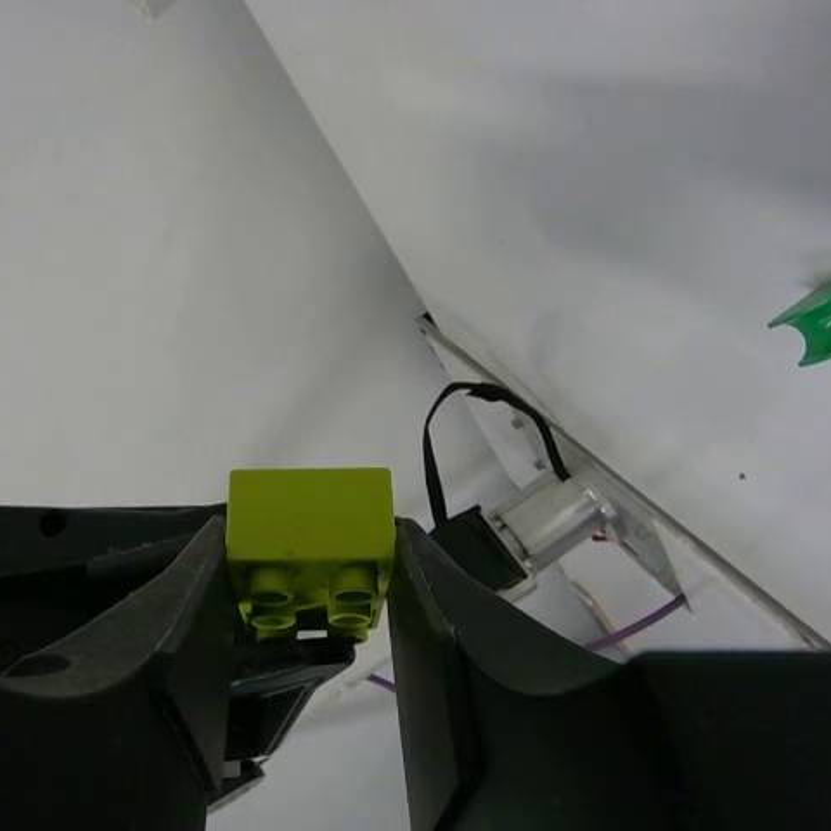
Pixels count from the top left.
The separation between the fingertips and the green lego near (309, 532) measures 0.022 meters.
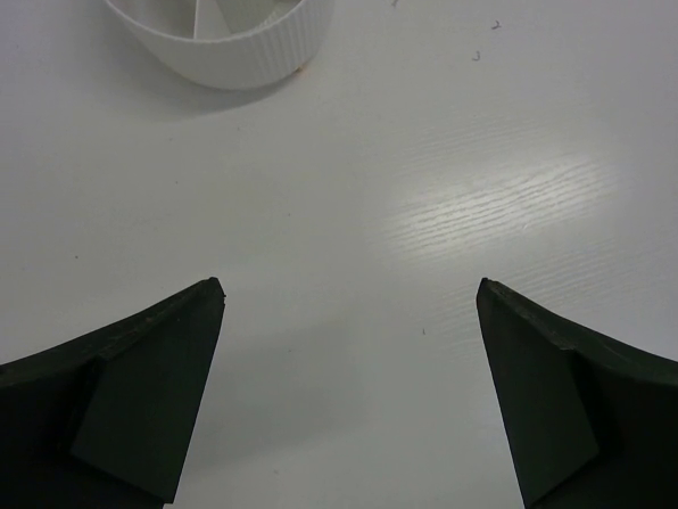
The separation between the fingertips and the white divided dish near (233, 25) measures 0.244 meters.
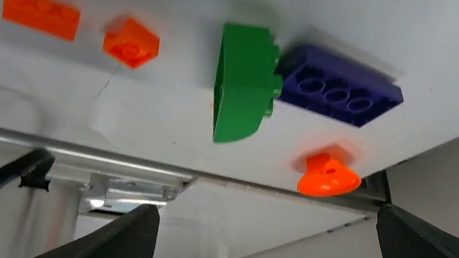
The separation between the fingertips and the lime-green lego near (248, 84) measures 0.049 meters.
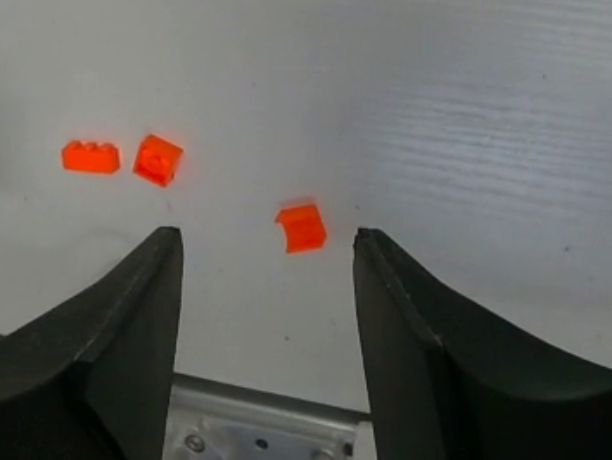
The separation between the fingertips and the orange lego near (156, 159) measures 0.140 meters.
